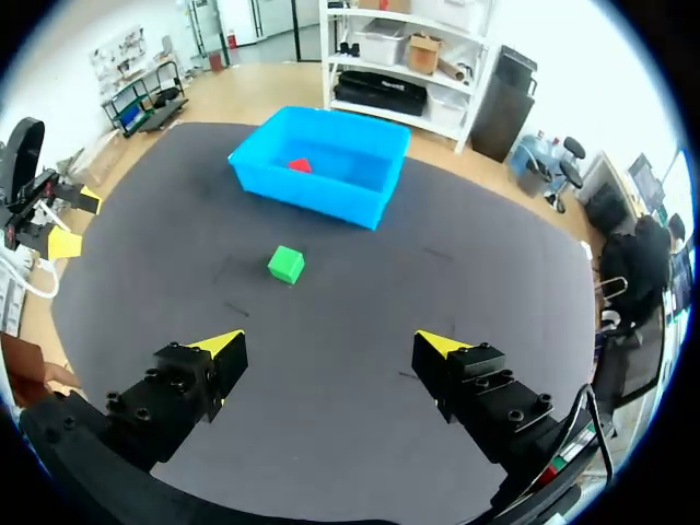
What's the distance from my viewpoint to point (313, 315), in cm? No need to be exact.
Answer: 26 cm
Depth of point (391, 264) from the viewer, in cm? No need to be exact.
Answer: 29 cm
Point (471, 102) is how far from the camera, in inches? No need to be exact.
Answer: 46 in
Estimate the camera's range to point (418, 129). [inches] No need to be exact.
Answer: 64 in
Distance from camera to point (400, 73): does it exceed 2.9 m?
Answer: No
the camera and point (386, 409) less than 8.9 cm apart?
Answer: No
